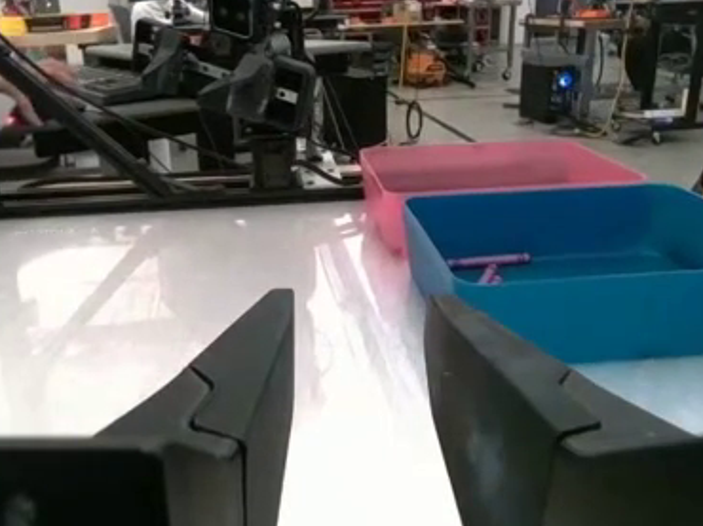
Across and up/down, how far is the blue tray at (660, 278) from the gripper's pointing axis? Right: 24.9 centimetres, down: 14.1 centimetres.
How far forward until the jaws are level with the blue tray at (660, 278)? Approx. 29.6 centimetres.
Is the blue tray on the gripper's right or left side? Right.
